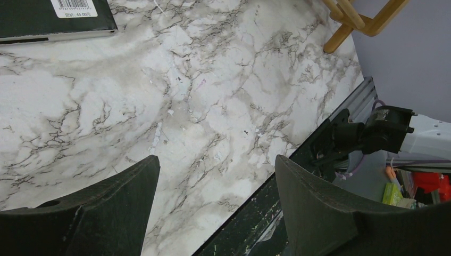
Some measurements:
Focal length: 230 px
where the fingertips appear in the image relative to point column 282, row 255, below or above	Above
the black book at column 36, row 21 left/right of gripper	Left
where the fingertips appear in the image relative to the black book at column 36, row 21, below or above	Below
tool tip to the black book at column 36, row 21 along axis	12.1 cm
